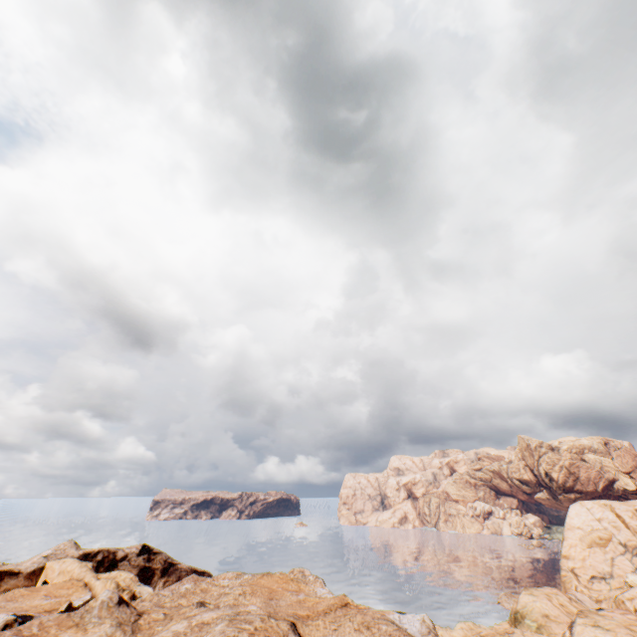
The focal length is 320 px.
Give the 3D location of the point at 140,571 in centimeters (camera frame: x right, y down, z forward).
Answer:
(-3765, 5368, 6750)

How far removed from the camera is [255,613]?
28641 mm

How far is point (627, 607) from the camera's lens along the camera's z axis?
183ft

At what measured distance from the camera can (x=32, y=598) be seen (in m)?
42.1

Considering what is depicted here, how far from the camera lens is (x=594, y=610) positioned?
90.2 feet

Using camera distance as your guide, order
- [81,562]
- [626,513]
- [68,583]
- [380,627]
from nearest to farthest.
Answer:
[380,627], [68,583], [81,562], [626,513]

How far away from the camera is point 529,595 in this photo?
44531 millimetres

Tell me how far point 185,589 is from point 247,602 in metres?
13.9

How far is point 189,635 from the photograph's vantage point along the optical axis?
2744cm

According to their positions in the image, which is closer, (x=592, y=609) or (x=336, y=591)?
(x=592, y=609)

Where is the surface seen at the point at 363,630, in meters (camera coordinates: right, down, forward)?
(3.85, 26.50, 27.05)

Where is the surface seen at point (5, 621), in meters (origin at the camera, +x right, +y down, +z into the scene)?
(-27.49, 26.61, 27.97)

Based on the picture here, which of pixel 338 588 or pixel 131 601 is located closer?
pixel 131 601

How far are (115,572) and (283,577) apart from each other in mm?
36150

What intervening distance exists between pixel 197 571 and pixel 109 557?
70.8 ft

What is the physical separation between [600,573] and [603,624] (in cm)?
6621

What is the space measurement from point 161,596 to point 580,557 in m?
87.7

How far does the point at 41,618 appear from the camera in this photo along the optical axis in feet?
98.9

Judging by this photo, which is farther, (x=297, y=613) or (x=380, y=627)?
(x=297, y=613)

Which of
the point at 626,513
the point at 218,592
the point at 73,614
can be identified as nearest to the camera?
the point at 73,614

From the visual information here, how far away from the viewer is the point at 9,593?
43156 mm

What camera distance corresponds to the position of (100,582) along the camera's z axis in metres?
51.0

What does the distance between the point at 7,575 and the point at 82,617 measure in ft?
124
